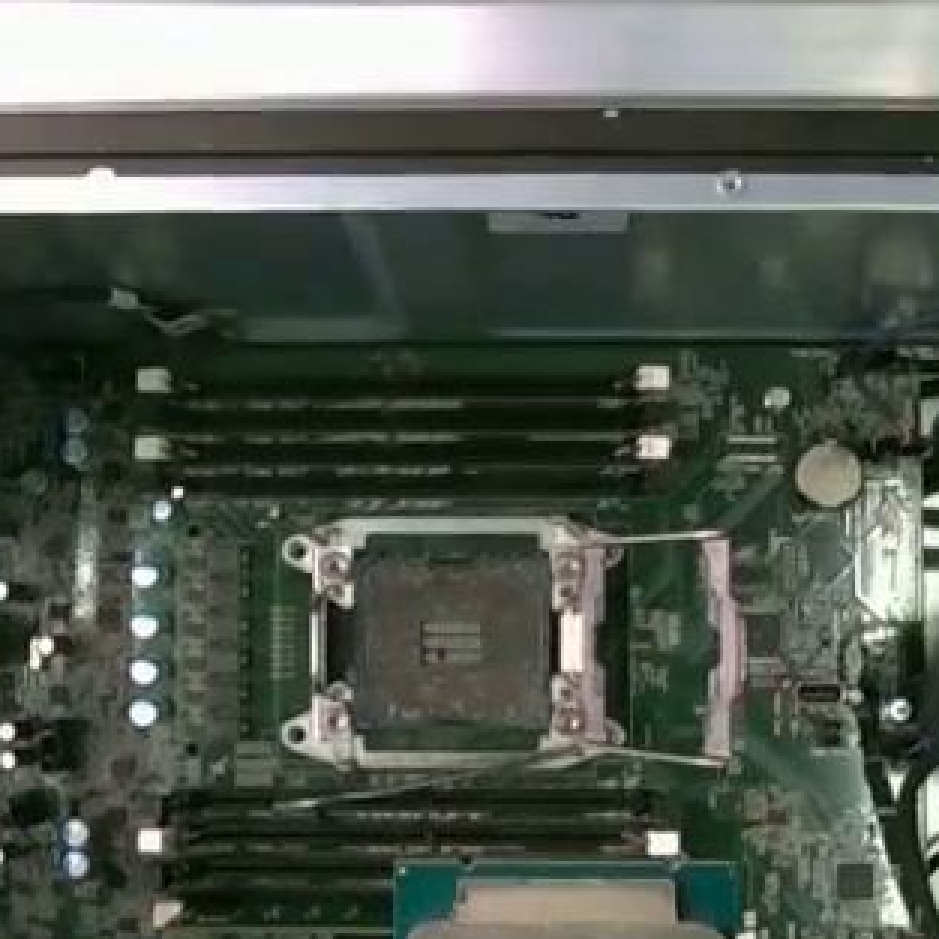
Q1. Determine whether the dark square @ 451,631 is narrower than 4.7 cm. Write 1 for yes and 0 for no.
A1. 0

Q2. How far from the camera would you say the dark square @ 451,631 is?
A2. 36.0 cm

